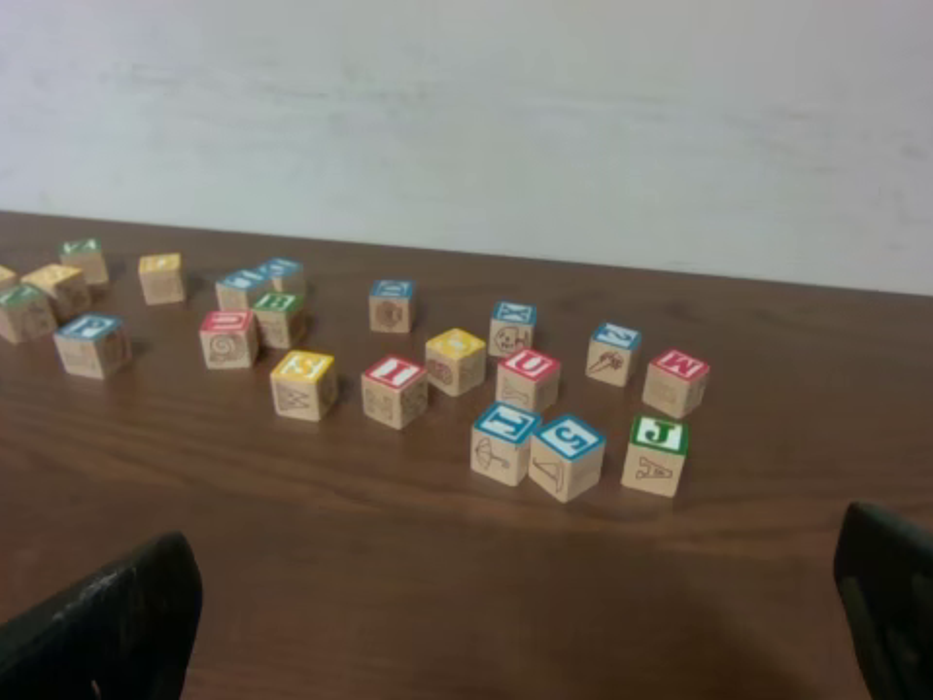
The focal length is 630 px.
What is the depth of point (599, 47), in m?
0.525
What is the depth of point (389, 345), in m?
0.474
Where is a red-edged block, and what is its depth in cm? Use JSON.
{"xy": [529, 370], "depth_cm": 39.5}
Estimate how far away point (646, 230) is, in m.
0.599
